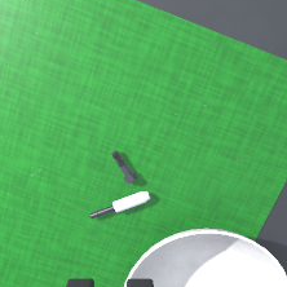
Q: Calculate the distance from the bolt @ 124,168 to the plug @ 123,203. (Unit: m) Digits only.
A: 0.039
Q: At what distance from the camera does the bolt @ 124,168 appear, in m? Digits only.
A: 0.363
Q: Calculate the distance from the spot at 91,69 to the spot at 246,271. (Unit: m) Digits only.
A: 0.277
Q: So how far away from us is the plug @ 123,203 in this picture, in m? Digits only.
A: 0.369
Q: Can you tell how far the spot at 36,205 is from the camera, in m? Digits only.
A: 0.385
